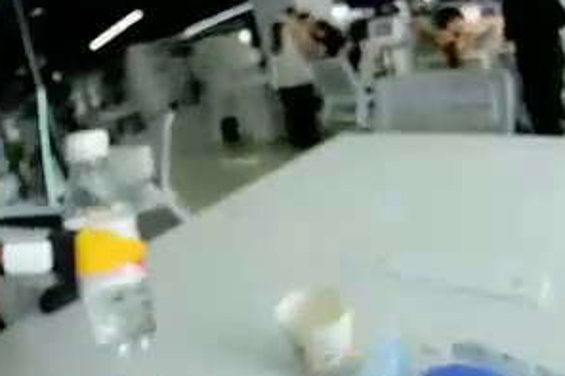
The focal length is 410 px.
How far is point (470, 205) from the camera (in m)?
0.626
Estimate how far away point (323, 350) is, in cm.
36.3
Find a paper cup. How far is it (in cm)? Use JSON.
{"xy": [313, 315], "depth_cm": 39.7}
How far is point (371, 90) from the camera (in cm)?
296.9
